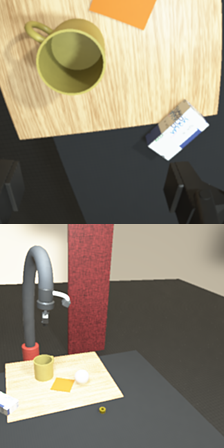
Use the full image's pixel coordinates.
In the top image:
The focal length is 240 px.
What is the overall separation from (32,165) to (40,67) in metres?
1.329

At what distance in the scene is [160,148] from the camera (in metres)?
0.439

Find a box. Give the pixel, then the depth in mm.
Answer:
[176,130], 419 mm

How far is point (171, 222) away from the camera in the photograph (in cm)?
63.2

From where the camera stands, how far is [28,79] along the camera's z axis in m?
0.394

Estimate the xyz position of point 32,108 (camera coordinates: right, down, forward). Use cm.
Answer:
(-14.7, -0.7, 42.3)

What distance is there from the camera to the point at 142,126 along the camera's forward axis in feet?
1.488

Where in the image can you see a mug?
[69,55]

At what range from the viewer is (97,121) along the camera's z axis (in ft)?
1.453

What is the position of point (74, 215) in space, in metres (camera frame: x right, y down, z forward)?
(-0.290, 0.827, 1.776)

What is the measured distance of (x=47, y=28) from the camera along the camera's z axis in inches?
12.93

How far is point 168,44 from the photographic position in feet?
1.230

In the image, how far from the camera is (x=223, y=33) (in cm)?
36.6
